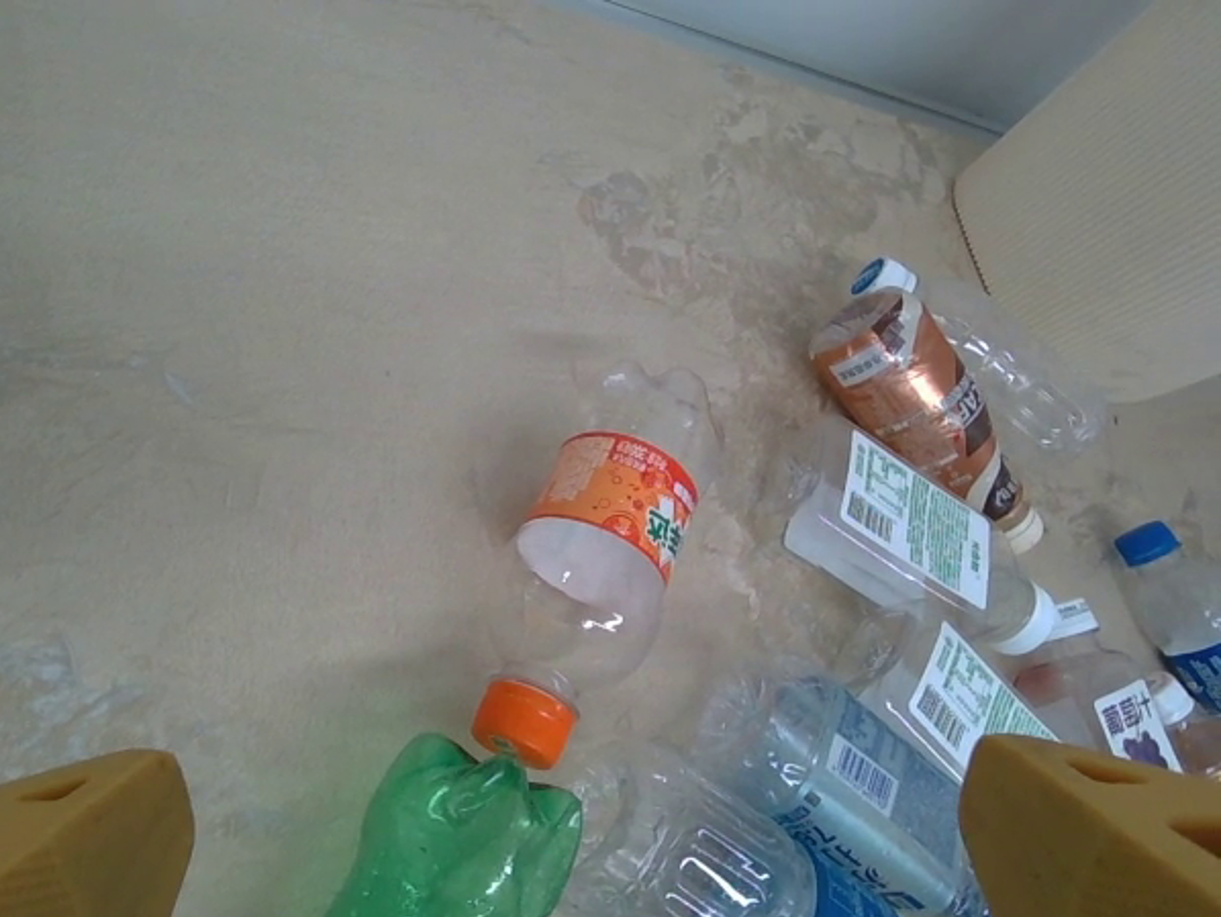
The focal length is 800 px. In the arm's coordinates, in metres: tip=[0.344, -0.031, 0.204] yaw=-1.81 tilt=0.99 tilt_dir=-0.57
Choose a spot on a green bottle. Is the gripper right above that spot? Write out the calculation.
Green bottle: pixel (466, 858)
Where the gripper would land: (293, 831)
Gap right in the picture ≈ 0.038 m
Gap up in the picture ≈ -0.007 m
Picture right, in the arm's axes = (cos(yaw), sin(yaw)) = (cos(-1.81), sin(-1.81)) = (-0.237, -0.972)
Picture up, in the arm's axes = (-sin(yaw), cos(yaw)) = (0.972, -0.237)
Move = gap right × picture right + gap up × picture up = 0.038 × (-0.237, -0.972) + (-0.007) × (0.972, -0.237) = (-0.016, -0.035) m
Target = tip + move = (0.344, -0.031) + (-0.016, -0.035) = (0.328, -0.066) m
Length of the move = √((-0.016)² + (-0.035)²) = 0.038 m
Lined up (within 0.02 m)? 0.038 ≥ 0.02, so no
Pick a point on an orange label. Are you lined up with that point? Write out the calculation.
Orange label: pixel (615, 480)
Where the gripper would land: (293, 831)
Gap right in the picture ≈ 0.083 m
Gap up in the picture ≈ 0.114 m
Picture right, in the arm's axes = (cos(yaw), sin(yaw)) = (cos(-1.81), sin(-1.81)) = (-0.237, -0.972)
Picture up, in the arm's axes = (-sin(yaw), cos(yaw)) = (0.972, -0.237)
Move = gap right × picture right + gap up × picture up = 0.083 × (-0.237, -0.972) + 0.114 × (0.972, -0.237) = (0.091, -0.108) m
Target = tip + move = (0.344, -0.031) + (0.091, -0.108) = (0.435, -0.139) m
Length of the move = √(0.091² + (-0.108)²) = 0.141 m
Lined up (within 0.02 m)? 0.141 ≥ 0.02, so no
